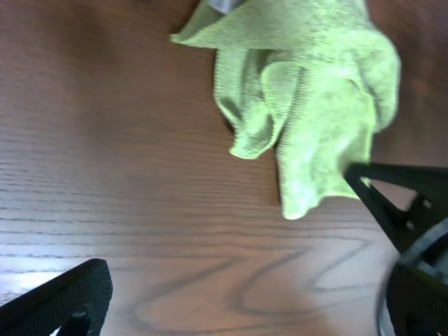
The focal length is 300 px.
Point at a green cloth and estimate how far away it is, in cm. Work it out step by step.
Position in the image: (306, 71)
Endpoints: (231, 123), (388, 41)
Apparent size = √((388 − 231)² + (123 − 41)²) = 177 px
Real size ≈ 12.2 cm
Distance from the camera = focal length × real size ÷ apparent size = 300 × 12.2 ÷ 177 = 20.7 cm
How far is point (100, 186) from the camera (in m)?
0.197
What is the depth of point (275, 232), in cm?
28.9
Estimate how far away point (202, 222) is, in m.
0.244
